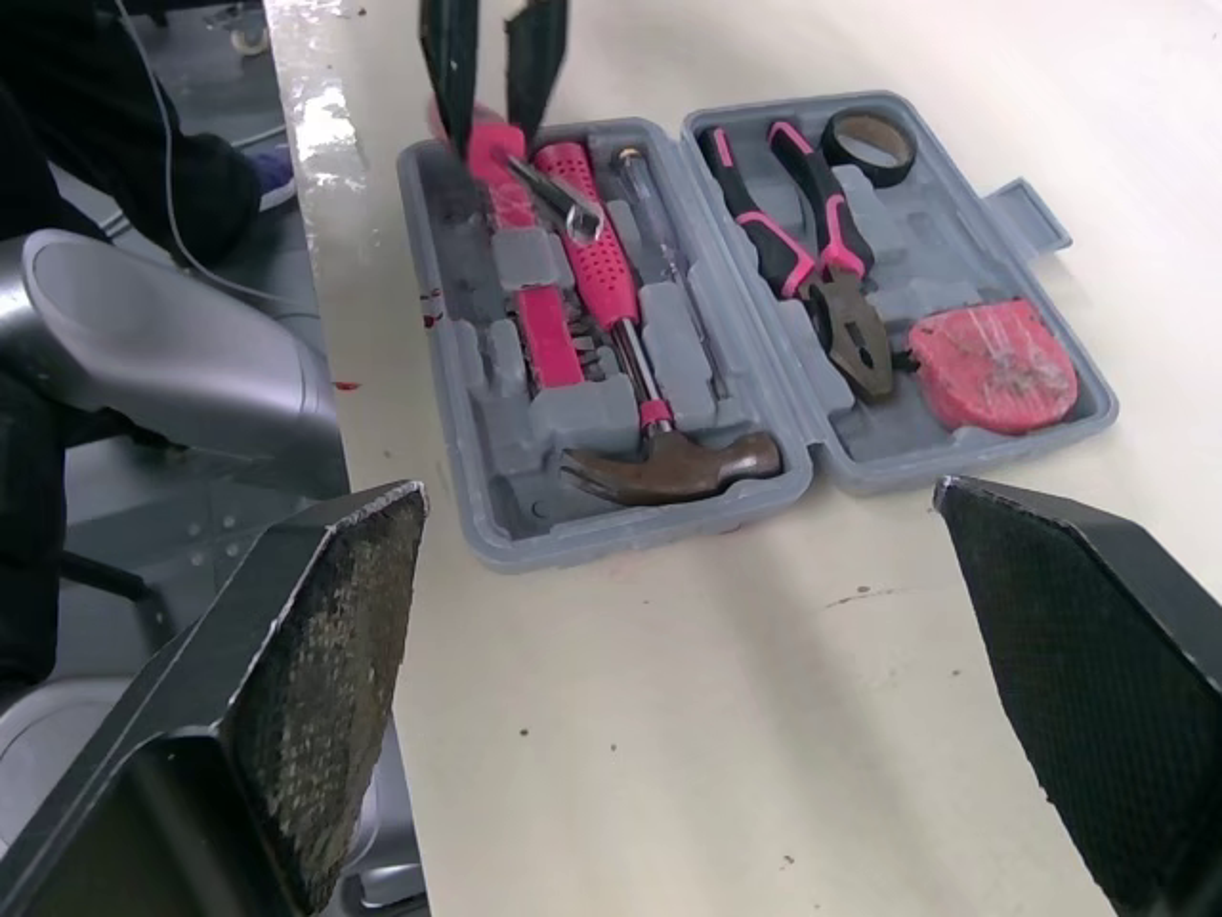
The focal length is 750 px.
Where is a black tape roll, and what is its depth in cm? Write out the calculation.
Location: (863, 125)
Edge pixels: (827, 123), (911, 165)
Size in the image = √((911 − 827)² + (165 − 123)²) = 94 px
Actual size ≈ 4.1 cm
Depth = focal length × actual size / size in the image = 750 × 4.1 / 94 = 32.7 cm
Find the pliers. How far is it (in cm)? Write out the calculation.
Location: (825, 277)
Edge pixels: (764, 278), (857, 233)
Size in the image = √((857 − 764)² + (278 − 233)²) = 103 px
Actual size ≈ 4.3 cm
Depth = focal length × actual size / size in the image = 750 × 4.3 / 103 = 31.3 cm
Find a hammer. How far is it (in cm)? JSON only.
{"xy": [680, 469], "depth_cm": 25.2}
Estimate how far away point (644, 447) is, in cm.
26.3
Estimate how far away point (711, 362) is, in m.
0.28
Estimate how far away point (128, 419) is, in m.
0.40
